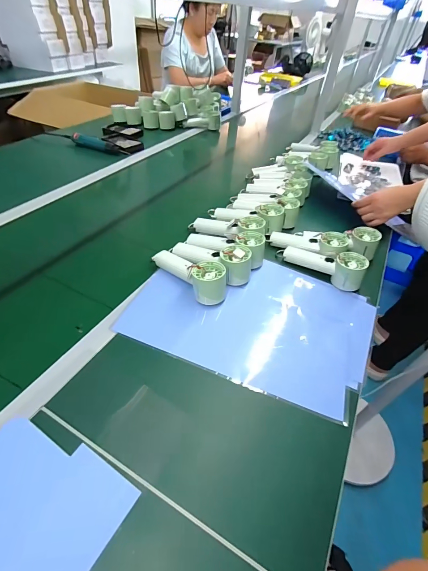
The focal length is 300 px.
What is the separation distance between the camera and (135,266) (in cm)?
67.4

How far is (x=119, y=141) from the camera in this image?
1075mm

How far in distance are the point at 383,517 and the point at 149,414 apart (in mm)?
937

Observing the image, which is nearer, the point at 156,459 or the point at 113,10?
the point at 156,459

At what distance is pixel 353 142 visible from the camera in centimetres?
129.7

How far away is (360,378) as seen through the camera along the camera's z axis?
49.1cm

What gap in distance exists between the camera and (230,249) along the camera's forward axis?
609 mm

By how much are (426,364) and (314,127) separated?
45.41 inches

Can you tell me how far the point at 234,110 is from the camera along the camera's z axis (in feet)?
4.88

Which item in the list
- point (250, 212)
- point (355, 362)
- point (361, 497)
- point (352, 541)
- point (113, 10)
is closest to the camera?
point (355, 362)

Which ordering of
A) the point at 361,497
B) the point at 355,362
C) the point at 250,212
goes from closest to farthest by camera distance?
the point at 355,362 → the point at 250,212 → the point at 361,497

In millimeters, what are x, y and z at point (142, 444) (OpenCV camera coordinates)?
(-100, 221, 413)

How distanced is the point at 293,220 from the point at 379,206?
0.670 feet

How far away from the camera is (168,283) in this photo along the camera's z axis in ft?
1.99

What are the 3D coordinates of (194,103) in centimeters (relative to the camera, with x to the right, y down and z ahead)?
(-8.2, -78.3, 127.8)

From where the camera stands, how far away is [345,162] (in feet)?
3.82

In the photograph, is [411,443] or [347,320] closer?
[347,320]

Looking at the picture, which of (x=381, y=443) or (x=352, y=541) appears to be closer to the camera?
(x=352, y=541)

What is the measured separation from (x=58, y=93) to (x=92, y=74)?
0.50 meters

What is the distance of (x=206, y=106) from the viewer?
1.32m

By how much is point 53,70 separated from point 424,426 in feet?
8.59

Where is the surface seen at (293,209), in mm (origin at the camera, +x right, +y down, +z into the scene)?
(204, -195, 761)

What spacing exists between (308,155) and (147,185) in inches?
65.87
